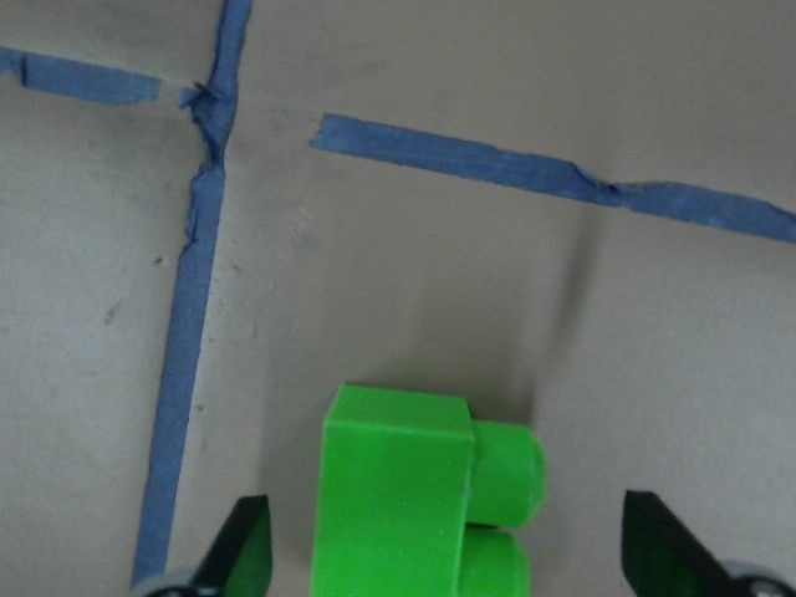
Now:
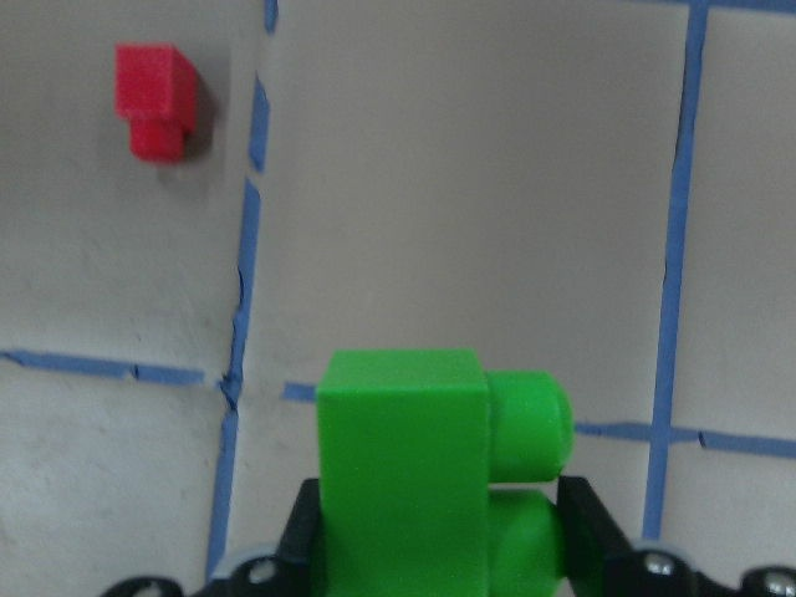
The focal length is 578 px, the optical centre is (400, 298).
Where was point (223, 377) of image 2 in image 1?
[197, 92]
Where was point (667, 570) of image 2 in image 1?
on the gripper
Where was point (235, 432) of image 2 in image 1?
[217, 205]
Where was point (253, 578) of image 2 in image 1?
on the gripper
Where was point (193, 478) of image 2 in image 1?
[132, 287]
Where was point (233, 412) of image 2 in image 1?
[215, 164]
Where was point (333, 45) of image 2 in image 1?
out of view
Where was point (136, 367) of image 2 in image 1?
[23, 61]
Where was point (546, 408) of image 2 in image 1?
moved
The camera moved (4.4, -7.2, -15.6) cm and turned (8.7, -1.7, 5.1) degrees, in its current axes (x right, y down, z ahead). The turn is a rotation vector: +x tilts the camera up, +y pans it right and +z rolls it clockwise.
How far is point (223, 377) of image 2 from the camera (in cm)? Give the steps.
Match in image 1: (197, 92)
Lens distortion: small
Without the rotation = (197, 92) rotated by (-8.7, 1.7, -5.1) degrees = (211, 205)
Parallax in y = 205 - 377 = -172 px
Pixels from centre = 205 - 298 = -93 px
Depth = (focal length · move down - pixels from centre · move ahead) / parallax = (578 · (-7.2) - (-93) · (-15.6)) / (-172) = (-4161.6 - 1450.8) / (-172) = -5612.4 / (-172) = 32.6 cm
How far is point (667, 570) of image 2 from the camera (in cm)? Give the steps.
Match in image 1: it moves with the camera, so can't triangulate
Depth ≈ 10.6 cm
